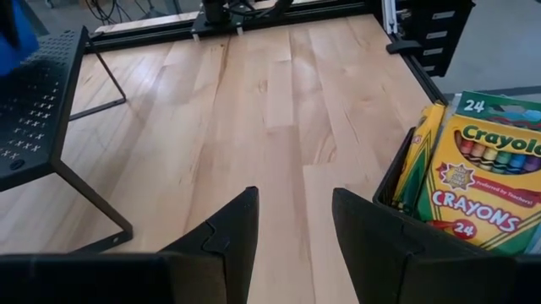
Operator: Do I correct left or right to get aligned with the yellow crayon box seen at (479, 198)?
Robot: My answer: right.
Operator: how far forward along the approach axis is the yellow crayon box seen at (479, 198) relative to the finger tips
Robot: That'd be 0.081 metres.
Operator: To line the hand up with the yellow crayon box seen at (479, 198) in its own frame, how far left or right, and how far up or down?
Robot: Go 0.142 metres to the right and 0.043 metres down.
